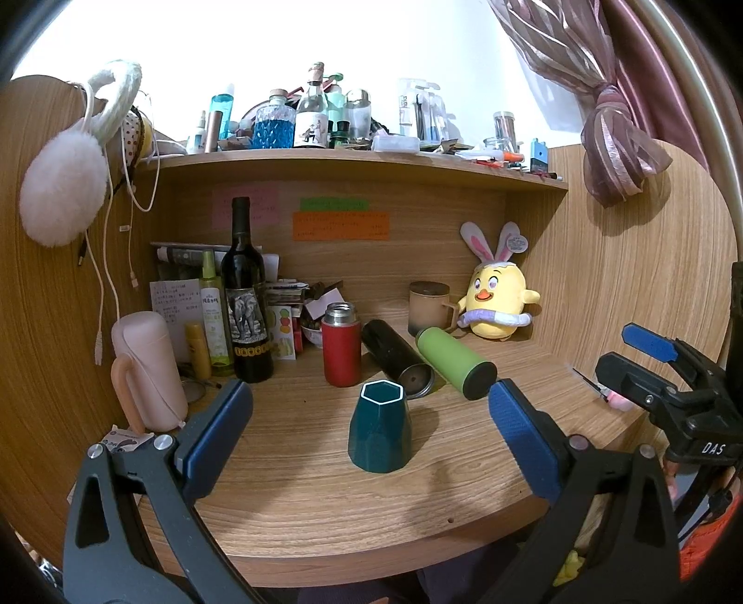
<question>The red flask near [342, 325] is how far from the camera? I need it in cm. Round it.</question>
<answer>41 centimeters</answer>
<question>For a two-finger grasp, how wide is the red flask near [342, 325]? I need it in cm. Round it.</question>
<answer>6 centimeters</answer>
<question>Need the closer of the dark wine bottle near [244, 271] and the mug near [429, 307] to the camera.</question>
<answer>the dark wine bottle</answer>
<question>dist the mug near [429, 307] to the dark wine bottle near [244, 271]? I need it in cm. Round it.</question>
<answer>37 centimeters</answer>
<question>Where along the depth axis is the dark teal faceted cup near [380, 433], counting from the camera? I need it in cm. Round it.</question>
<answer>26 centimeters</answer>
<question>Before I go further, how long is the red flask near [342, 325]? I need it in cm. Round it.</question>
<answer>13 centimeters</answer>
